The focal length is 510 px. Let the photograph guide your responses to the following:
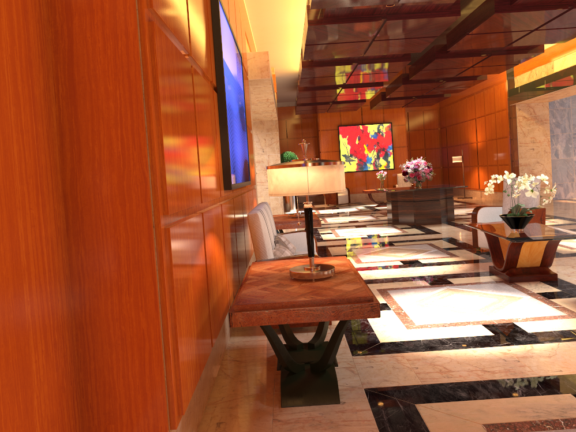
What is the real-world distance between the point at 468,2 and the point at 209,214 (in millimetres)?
8288

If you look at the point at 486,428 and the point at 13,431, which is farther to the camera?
the point at 486,428

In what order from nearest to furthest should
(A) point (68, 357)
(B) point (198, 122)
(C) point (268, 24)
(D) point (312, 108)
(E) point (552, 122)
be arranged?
(A) point (68, 357) → (B) point (198, 122) → (C) point (268, 24) → (E) point (552, 122) → (D) point (312, 108)

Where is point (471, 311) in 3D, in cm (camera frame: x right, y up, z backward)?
(150, -78, -421)

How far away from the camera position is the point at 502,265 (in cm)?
543

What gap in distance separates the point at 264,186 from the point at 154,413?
12.3 metres

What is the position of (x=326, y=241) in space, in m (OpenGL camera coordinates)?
(0.68, -0.44, -9.01)

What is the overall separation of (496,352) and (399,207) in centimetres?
760

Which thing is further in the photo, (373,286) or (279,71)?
(279,71)

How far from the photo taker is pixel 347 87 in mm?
12858

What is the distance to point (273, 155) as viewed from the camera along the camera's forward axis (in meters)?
14.2

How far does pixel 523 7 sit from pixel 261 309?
6677mm

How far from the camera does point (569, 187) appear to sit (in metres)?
14.4

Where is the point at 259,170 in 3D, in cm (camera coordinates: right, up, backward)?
(-79, 126, -1419)

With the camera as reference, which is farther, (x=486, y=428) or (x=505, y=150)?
(x=505, y=150)

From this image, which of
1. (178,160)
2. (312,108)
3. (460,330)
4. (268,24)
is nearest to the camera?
(178,160)

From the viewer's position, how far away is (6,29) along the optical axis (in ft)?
5.17

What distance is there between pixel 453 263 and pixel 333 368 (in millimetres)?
3746

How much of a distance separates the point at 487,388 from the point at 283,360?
3.63ft

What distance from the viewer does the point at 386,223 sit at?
11.1 m

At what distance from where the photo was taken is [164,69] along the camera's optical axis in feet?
6.81

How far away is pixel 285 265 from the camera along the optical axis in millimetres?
3453

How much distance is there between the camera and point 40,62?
5.87 ft
